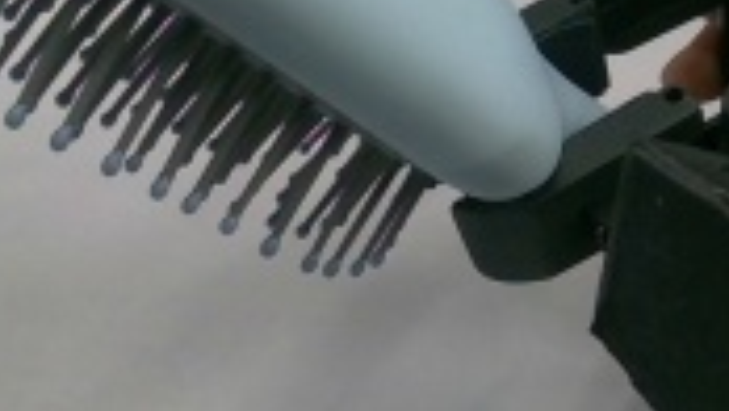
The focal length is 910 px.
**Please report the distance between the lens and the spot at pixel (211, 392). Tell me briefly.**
Roughly 20.4 cm from the viewpoint.

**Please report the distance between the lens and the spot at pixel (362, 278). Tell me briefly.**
Roughly 24.5 cm from the viewpoint.

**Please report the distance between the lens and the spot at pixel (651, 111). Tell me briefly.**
Roughly 14.9 cm from the viewpoint.

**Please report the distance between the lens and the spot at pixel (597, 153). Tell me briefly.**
Roughly 14.7 cm from the viewpoint.

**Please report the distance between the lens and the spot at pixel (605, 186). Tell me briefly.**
Roughly 14.9 cm from the viewpoint.

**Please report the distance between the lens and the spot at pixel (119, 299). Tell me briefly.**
Roughly 21.3 cm from the viewpoint.

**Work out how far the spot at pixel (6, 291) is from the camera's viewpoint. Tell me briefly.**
Looks like 20.3 cm.

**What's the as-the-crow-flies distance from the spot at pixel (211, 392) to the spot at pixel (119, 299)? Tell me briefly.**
Straight line: 3.2 cm.

